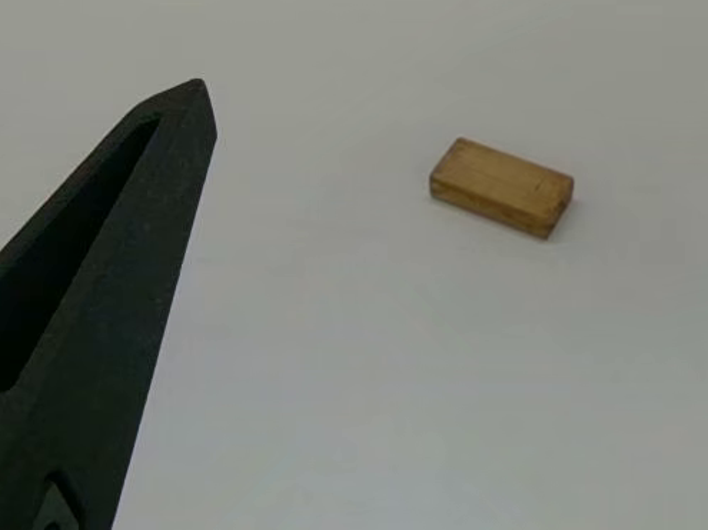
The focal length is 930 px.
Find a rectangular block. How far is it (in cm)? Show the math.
Position in the image: (501, 186)
Edge pixels: (440, 163), (564, 210)
Apparent size = sqrt((564 - 440)**2 + (210 - 163)**2) = 133 px
True size ~ 6.5 cm
Distance = focal length * true size / apparent size = 930 * 6.5 / 133 = 45.5 cm
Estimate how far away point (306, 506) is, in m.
0.334
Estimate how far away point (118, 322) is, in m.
0.092
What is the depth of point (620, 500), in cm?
33.5
